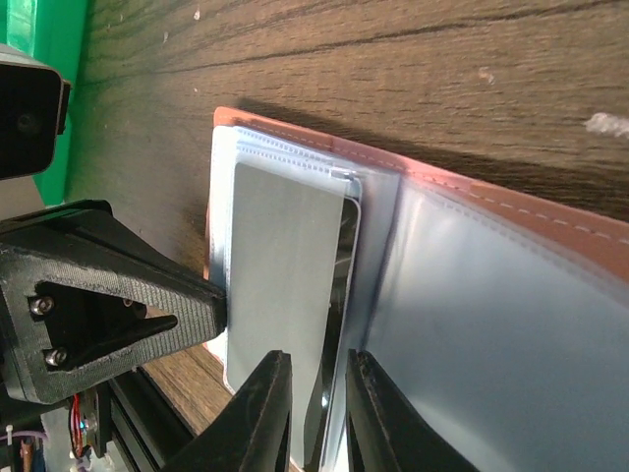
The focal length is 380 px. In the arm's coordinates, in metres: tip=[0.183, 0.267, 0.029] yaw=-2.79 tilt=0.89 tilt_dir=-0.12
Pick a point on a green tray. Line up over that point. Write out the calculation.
Green tray: at (44, 29)
Spot straight below the gripper: (335, 367)
Offset right in the image ≈ -0.245 m
Offset up in the image ≈ 0.157 m
Image right, in the arm's axes = (cos(yaw), sin(yaw)) = (cos(-2.79), sin(-2.79)) = (-0.939, -0.344)
Image up, in the arm's axes = (-sin(yaw), cos(yaw)) = (0.344, -0.939)
Move = offset right × image right + offset up × image up = -0.245 × (-0.939, -0.344) + 0.157 × (0.344, -0.939) = (0.284, -0.063) m
Goal = tip + move = (0.183, 0.267) + (0.284, -0.063) = (0.467, 0.204) m
Length of the move = √(0.284² + (-0.063)²) = 0.291 m
Lined up already (within 0.02 m)? 0.291 ≥ 0.02, so no
